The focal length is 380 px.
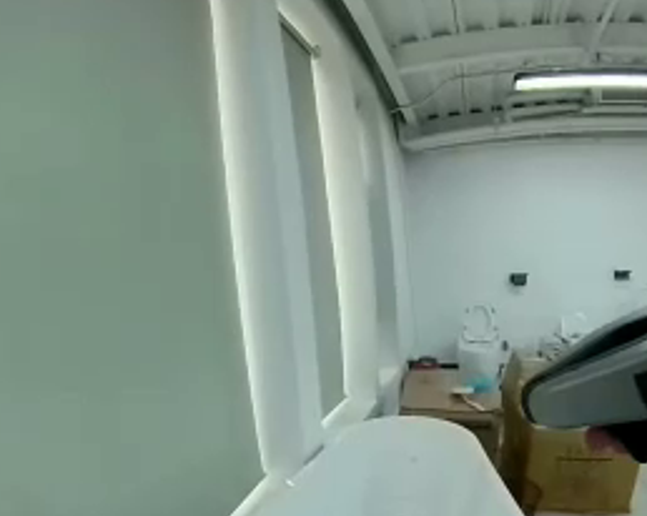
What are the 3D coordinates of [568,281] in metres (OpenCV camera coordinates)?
(2.533, 0.134, 3.687)

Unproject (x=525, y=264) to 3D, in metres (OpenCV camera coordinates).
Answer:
(2.101, -0.010, 3.842)

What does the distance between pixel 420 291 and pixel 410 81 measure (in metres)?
2.10

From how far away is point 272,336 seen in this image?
3.996 ft

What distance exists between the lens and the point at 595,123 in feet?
10.94

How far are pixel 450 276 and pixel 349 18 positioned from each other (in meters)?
2.67

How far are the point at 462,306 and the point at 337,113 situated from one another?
264.2cm

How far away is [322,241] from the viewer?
200.4 cm

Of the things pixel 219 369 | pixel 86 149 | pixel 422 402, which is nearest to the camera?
pixel 86 149

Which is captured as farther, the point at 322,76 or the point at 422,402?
the point at 322,76

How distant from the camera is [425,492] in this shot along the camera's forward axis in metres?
1.38

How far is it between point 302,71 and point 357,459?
6.426ft

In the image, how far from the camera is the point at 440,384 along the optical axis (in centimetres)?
198.7

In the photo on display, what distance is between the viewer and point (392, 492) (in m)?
1.42

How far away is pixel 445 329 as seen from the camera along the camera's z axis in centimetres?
406.7

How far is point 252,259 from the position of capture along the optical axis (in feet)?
4.07

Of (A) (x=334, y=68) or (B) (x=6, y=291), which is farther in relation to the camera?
(A) (x=334, y=68)

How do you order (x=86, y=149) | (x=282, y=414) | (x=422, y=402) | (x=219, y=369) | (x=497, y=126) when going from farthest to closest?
(x=497, y=126), (x=422, y=402), (x=282, y=414), (x=219, y=369), (x=86, y=149)

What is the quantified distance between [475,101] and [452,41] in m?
1.29

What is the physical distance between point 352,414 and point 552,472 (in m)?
1.04

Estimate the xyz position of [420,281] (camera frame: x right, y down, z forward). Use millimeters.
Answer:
(1061, 239, 4182)

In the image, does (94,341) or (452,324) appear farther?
(452,324)

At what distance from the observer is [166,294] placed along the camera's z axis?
90.8 cm
